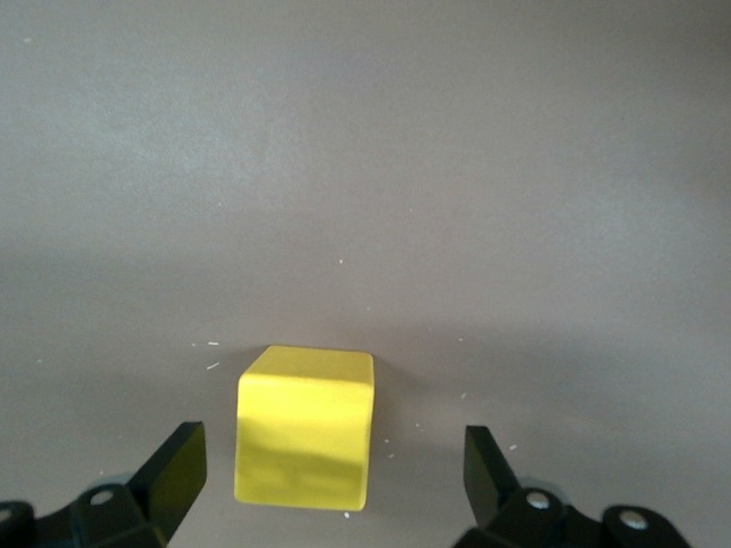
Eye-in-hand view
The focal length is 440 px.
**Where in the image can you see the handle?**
Not visible.

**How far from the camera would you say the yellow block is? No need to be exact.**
159 mm.

